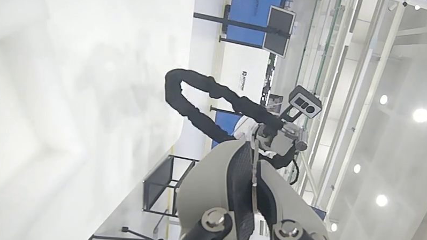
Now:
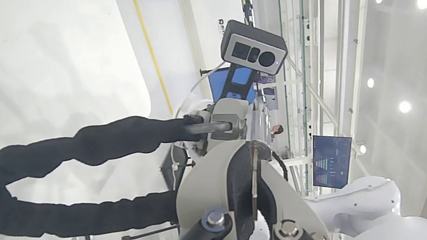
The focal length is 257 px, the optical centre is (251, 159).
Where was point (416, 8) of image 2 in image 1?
[412, 119]
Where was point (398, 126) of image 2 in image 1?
[371, 216]
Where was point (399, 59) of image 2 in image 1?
[387, 157]
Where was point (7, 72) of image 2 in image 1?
[123, 93]
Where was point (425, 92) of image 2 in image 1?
[402, 192]
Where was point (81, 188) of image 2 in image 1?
[125, 179]
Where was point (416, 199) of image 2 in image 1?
out of view
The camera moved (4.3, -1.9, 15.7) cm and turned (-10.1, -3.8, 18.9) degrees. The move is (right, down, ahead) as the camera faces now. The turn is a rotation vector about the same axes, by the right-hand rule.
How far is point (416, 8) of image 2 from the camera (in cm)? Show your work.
Match in image 1: (412, 119)
Lens distortion: too large to triangulate
Estimated depth ≈ 369.1 cm
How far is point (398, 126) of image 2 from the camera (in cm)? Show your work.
Match in image 1: (371, 216)
Lens distortion: small
Corrected for the turn = (371, 216) rotated by (10.1, 3.8, -18.9) degrees = (396, 126)
Parallax in x = 396 - 398 = -2 px, too small to triangulate
Estimated depth ≈ 460.7 cm
